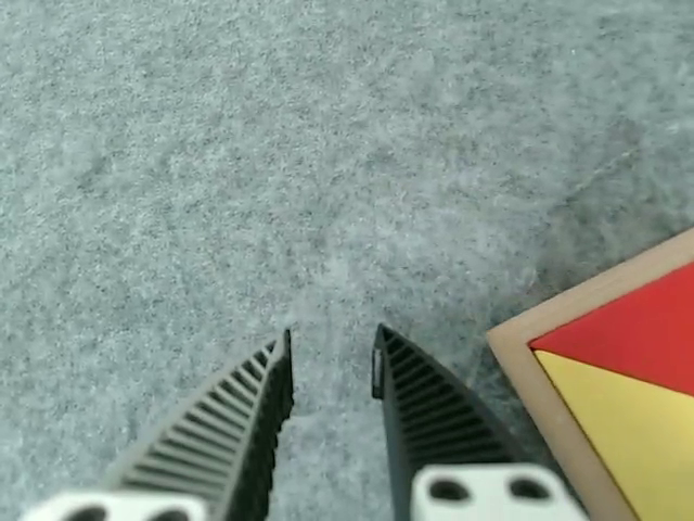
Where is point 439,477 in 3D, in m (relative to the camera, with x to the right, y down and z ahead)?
(0.015, 0.033, 0.078)

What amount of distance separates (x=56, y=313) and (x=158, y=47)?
0.429 ft

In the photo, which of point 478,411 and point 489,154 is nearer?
point 478,411

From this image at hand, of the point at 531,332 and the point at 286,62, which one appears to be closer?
the point at 531,332

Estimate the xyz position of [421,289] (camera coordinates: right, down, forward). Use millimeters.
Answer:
(26, 7, 176)

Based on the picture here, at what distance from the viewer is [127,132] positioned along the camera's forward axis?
225 mm

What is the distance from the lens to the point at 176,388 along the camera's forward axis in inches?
7.35

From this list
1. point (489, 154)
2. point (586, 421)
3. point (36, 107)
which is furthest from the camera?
point (36, 107)

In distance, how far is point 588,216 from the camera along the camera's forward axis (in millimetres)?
168

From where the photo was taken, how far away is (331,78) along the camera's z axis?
20.8cm

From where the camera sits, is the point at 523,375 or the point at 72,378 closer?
the point at 523,375

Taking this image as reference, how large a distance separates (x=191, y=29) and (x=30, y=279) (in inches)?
5.32

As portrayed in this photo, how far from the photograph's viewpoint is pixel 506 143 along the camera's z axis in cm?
18.2

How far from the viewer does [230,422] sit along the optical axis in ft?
0.308

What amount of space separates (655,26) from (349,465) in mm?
191

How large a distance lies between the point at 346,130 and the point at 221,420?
0.453 feet

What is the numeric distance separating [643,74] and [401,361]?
14.1 centimetres

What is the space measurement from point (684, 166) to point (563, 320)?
66mm

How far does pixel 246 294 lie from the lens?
19.1 centimetres

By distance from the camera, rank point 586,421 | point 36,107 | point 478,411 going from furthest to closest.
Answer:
point 36,107 → point 586,421 → point 478,411

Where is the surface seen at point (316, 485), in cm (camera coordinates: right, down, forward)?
(-1.1, 7.3, 16.6)

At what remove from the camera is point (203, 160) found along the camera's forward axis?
0.212 meters

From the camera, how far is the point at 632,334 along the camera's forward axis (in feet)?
0.503
